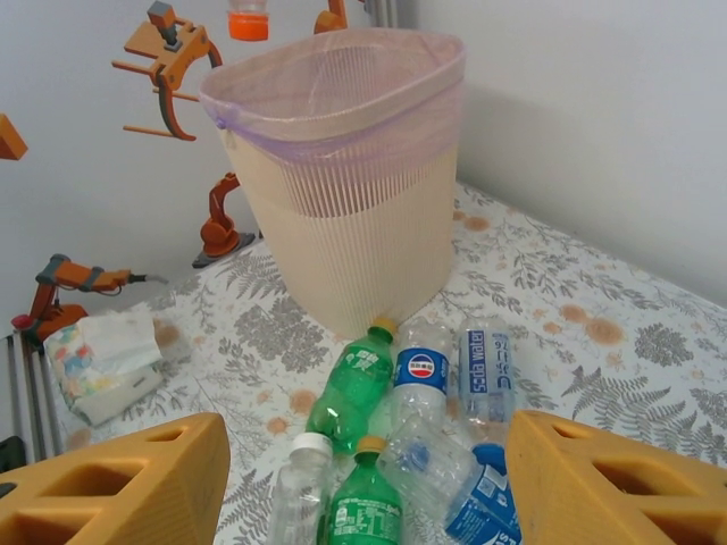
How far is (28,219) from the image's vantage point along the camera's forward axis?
24.19 inches

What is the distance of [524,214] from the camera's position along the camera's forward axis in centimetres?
72.4

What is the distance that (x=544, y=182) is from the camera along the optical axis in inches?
28.46

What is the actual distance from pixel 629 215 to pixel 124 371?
69.1cm

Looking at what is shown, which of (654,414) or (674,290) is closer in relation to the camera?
(654,414)

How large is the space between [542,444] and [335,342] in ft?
1.657

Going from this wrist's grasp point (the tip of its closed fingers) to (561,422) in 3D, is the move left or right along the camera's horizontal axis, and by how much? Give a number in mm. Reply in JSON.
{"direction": "right", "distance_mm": 37}

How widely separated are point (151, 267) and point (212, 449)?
2.461 feet

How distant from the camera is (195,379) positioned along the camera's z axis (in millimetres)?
559

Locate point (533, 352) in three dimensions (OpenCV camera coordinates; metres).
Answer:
(0.197, 0.095, 0.520)

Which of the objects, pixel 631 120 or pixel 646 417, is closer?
pixel 646 417

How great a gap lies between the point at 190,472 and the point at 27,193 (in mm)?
688

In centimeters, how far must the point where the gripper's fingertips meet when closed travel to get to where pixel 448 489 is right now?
29.9

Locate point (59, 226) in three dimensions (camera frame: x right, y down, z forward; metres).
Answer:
(-0.441, -0.065, 0.641)

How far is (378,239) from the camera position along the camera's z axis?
18.33 inches

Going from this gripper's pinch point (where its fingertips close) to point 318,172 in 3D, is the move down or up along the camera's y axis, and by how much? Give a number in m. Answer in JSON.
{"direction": "up", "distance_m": 0.122}

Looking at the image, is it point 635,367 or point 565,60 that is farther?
point 565,60

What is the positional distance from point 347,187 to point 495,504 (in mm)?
289

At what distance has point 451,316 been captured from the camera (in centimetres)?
57.9

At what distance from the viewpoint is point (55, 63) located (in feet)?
1.808

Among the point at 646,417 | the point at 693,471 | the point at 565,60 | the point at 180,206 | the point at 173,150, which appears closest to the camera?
the point at 693,471

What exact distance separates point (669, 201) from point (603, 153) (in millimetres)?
105

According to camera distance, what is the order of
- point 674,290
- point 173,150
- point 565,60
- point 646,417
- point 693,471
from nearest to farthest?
point 693,471, point 646,417, point 674,290, point 565,60, point 173,150

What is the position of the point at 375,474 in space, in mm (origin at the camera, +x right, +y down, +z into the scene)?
(9, 176, 387)

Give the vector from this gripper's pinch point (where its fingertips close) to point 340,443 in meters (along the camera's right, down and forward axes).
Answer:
(-0.024, 0.131, 0.335)

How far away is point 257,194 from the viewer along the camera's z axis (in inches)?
18.77

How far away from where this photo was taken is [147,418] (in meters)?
0.526
